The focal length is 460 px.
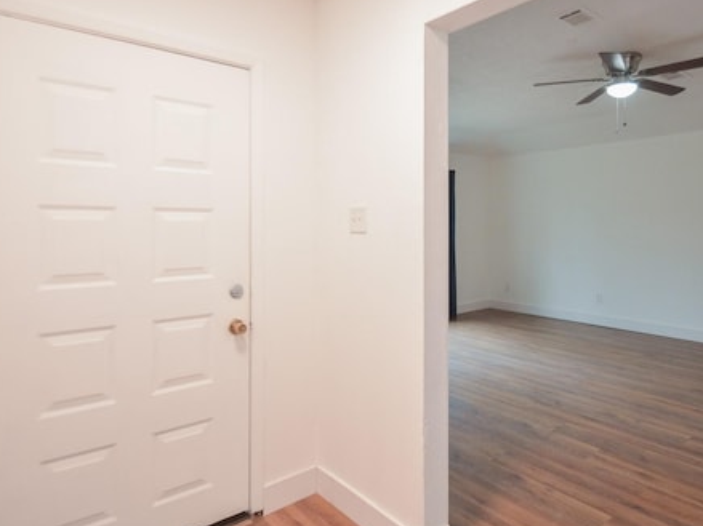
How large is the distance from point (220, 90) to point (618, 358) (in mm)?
4440

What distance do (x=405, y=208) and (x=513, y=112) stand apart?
3.43 metres

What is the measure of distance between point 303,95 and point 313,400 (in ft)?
4.92

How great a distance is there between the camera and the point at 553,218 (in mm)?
6379

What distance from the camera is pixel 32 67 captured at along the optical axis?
1632 mm

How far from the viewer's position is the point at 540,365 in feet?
14.3

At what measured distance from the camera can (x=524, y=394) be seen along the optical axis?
3641 millimetres

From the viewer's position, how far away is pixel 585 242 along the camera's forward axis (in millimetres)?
6041

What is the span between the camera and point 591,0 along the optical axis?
88.3 inches

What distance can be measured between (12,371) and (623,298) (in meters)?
6.14

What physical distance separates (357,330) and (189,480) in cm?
92

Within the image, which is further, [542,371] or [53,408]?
[542,371]

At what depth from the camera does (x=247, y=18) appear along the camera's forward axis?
2.03m

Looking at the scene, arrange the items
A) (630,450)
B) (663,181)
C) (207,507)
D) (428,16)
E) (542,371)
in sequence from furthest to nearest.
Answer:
1. (663,181)
2. (542,371)
3. (630,450)
4. (207,507)
5. (428,16)

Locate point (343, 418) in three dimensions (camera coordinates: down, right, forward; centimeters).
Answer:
(72, -3, 220)

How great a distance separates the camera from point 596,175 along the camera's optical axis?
19.1 ft

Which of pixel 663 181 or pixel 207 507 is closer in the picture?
pixel 207 507

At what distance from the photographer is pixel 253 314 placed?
2.12 m

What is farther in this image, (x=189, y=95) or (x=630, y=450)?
(x=630, y=450)

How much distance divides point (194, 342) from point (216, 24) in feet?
4.45

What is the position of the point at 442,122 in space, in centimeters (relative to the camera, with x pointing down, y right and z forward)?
(-55, 36, 175)

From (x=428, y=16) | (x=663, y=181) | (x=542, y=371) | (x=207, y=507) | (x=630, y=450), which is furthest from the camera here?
(x=663, y=181)

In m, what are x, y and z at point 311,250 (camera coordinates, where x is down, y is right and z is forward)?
(-0.07, -0.19, 2.29)
